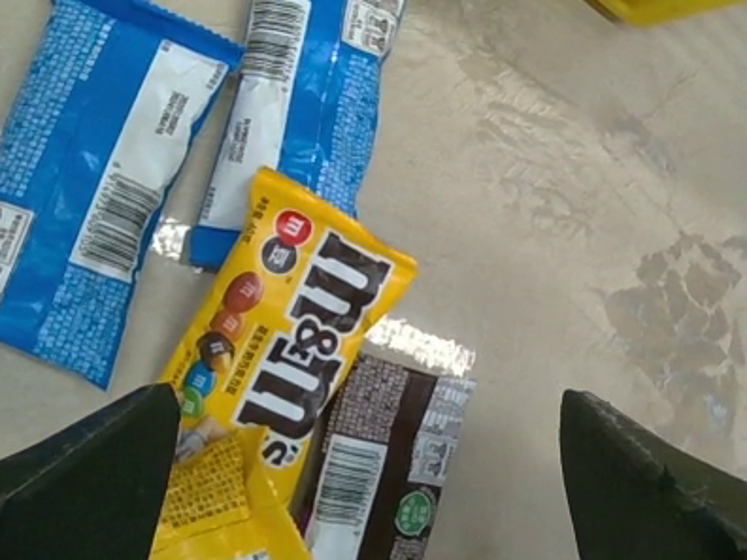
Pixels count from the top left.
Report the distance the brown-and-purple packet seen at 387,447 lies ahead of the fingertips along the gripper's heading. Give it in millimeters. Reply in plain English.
Along where the gripper points, the separation between its tips and the brown-and-purple packet seen at 387,447 is 56 millimeters.
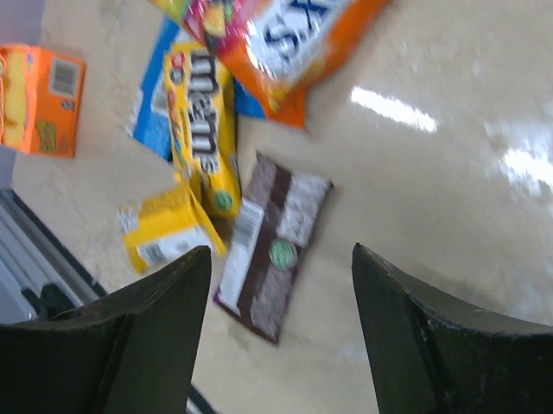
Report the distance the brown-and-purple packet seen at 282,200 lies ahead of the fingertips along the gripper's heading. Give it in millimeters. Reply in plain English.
Along where the gripper points, the separation between its tips and the brown-and-purple packet seen at 282,200 is 60 millimeters.
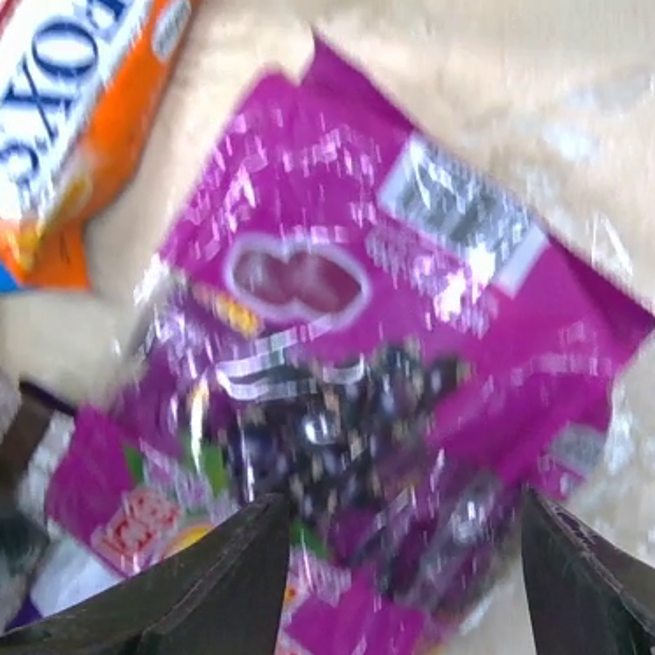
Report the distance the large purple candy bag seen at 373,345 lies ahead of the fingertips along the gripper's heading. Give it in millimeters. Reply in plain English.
Along where the gripper points, the separation between its tips and the large purple candy bag seen at 373,345 is 59 millimeters.
